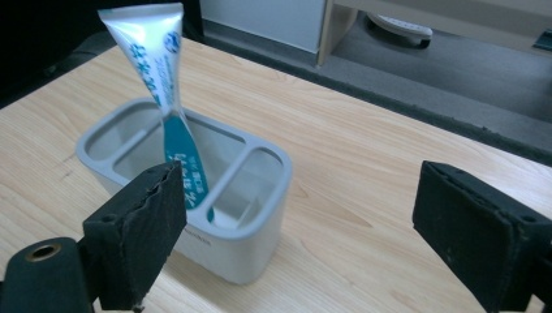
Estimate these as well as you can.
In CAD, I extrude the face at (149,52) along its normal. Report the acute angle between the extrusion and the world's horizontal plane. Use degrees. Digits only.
37
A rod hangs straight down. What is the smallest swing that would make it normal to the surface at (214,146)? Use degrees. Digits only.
78
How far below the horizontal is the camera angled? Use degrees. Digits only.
51
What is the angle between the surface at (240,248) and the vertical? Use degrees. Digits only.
4
